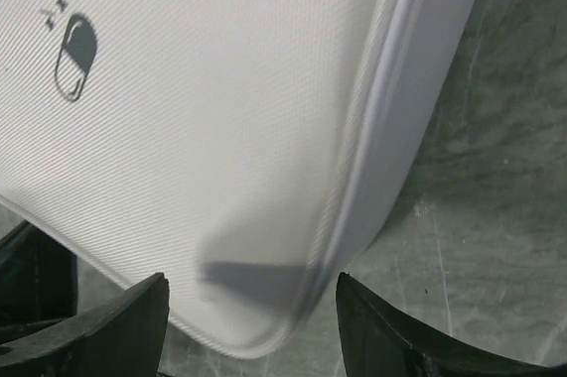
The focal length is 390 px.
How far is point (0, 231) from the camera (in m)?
0.504
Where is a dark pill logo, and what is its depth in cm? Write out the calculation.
Pixel: (77, 51)
Edges: (64, 98), (87, 18)
Span in the image = √((87 - 64)² + (98 - 18)²) = 83 px
True span ≈ 3.5 cm
Depth = focal length · true span / span in the image = 390 · 3.5 / 83 = 16.4 cm
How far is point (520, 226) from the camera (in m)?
0.171
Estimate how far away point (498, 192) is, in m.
0.171
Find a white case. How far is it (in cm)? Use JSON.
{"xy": [219, 143], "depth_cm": 13.5}
